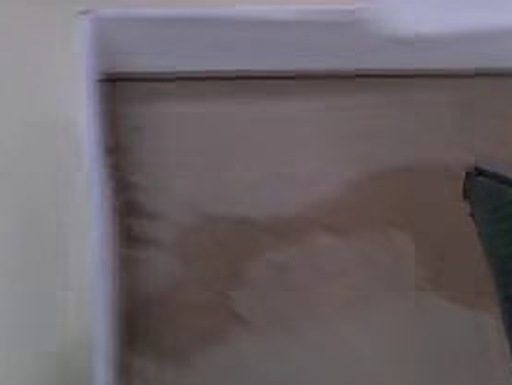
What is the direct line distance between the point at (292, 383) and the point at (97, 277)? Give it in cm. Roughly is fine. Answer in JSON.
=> {"result_cm": 4}
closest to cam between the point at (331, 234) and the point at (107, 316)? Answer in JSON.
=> {"result": "point at (107, 316)"}
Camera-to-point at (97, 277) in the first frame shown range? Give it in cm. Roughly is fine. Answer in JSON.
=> {"result_cm": 13}
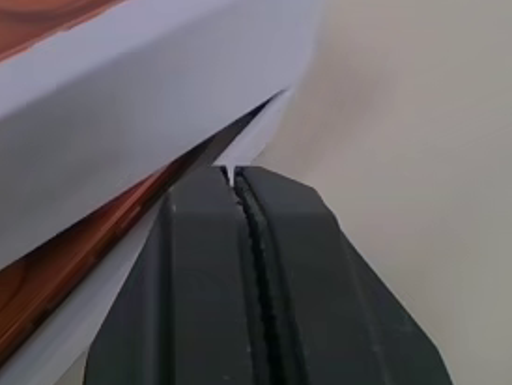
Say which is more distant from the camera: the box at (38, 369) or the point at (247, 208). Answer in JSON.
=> {"result": "box at (38, 369)"}
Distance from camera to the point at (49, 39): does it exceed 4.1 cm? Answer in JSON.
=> {"result": true}
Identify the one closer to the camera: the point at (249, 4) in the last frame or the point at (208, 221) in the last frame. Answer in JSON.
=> {"result": "point at (208, 221) in the last frame"}
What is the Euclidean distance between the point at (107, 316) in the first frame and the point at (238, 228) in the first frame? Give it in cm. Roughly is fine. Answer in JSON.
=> {"result_cm": 3}
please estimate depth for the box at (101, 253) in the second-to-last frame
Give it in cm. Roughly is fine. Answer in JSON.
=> {"result_cm": 13}
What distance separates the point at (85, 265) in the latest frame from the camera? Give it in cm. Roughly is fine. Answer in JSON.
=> {"result_cm": 11}
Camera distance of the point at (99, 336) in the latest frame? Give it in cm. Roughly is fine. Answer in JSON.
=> {"result_cm": 7}
